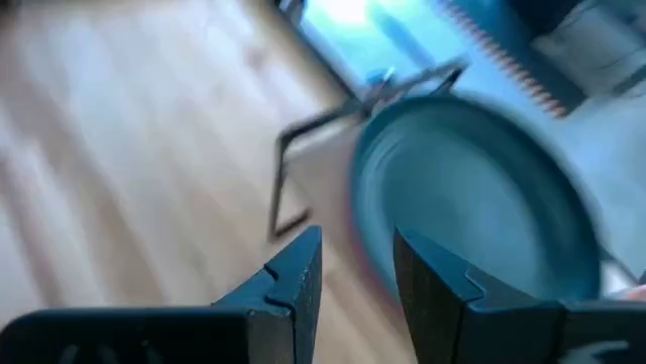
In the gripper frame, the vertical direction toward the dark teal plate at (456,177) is down.
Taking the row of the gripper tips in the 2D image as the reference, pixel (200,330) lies below it.
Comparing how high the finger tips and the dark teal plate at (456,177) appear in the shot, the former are lower.
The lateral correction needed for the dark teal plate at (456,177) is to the right.
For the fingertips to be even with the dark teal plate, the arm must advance 18 cm.
